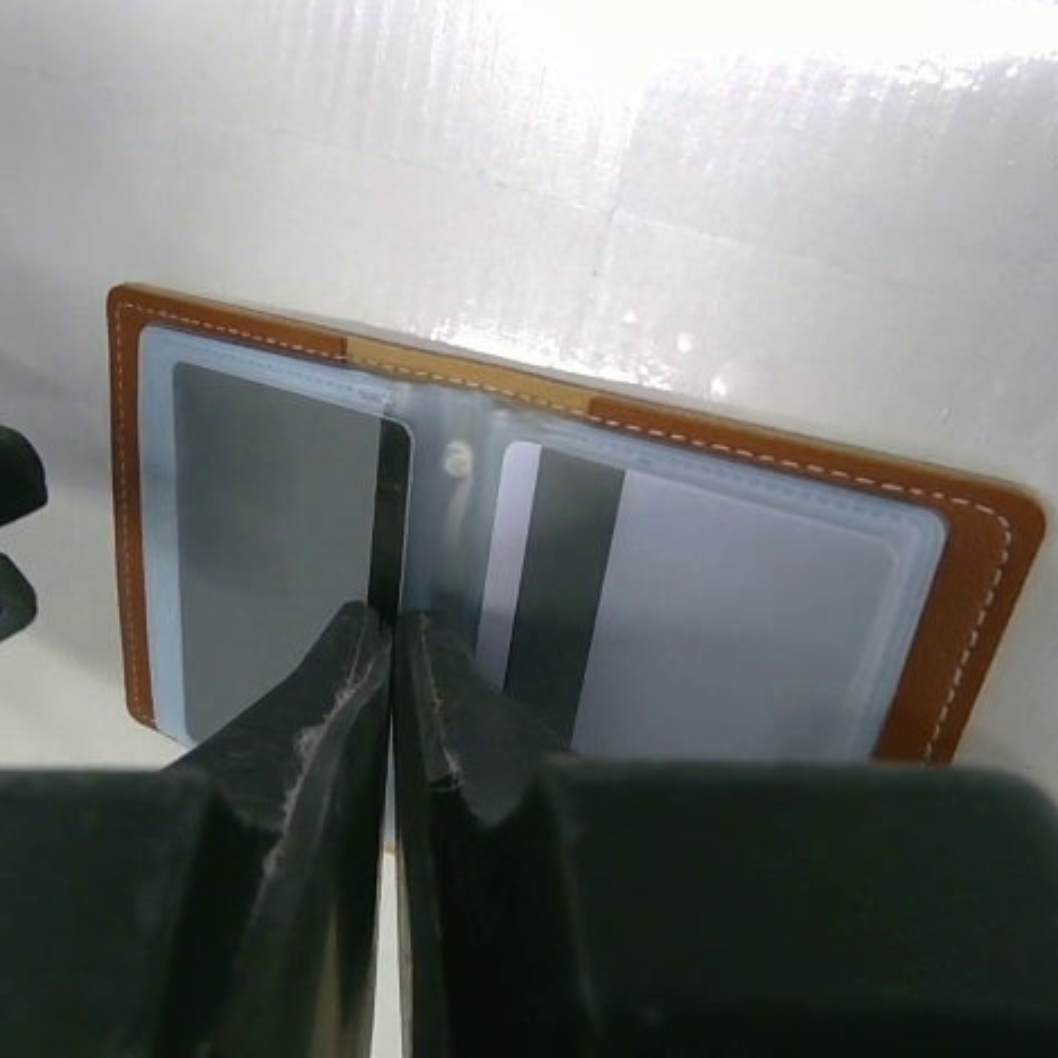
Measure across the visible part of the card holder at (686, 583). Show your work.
Physical size ≈ 15.3 cm
Edges: (116, 504), (976, 688)
Apparent size = √((976 - 116)² + (688 - 504)²) = 879 px
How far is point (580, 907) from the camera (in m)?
0.030
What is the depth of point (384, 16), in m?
0.126
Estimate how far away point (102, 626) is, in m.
0.206
